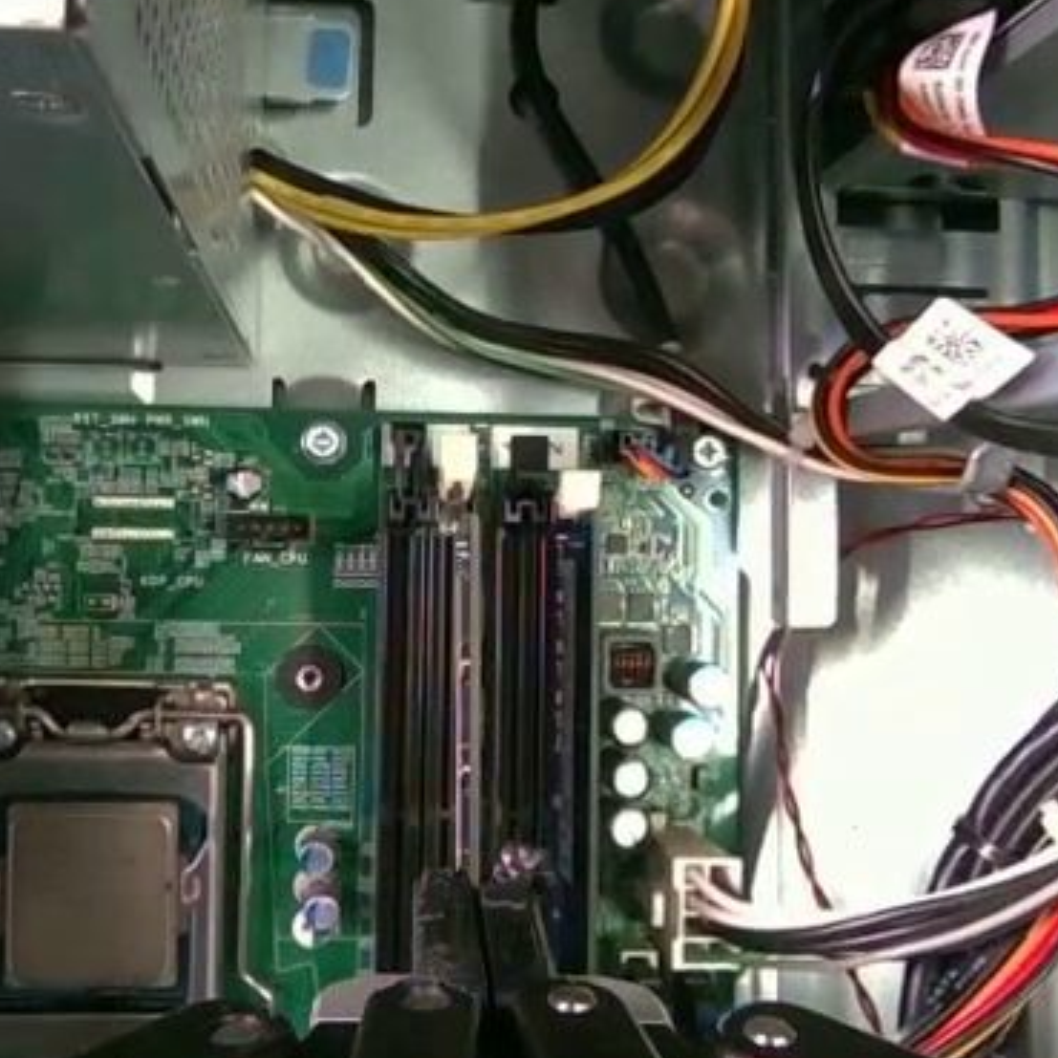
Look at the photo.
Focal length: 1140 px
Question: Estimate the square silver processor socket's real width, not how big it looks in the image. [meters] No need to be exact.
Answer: 0.03m

